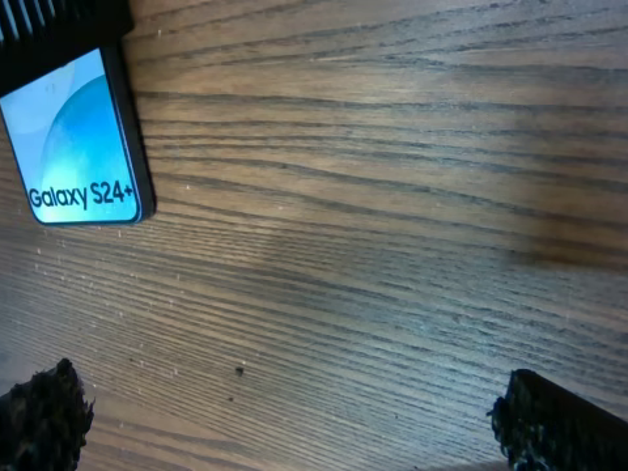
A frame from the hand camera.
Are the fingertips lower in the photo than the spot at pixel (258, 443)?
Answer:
no
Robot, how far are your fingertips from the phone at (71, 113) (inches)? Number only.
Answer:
5.7
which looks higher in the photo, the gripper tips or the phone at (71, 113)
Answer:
the phone at (71, 113)
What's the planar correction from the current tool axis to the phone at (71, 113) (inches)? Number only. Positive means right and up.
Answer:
(-3.7, 1.8)
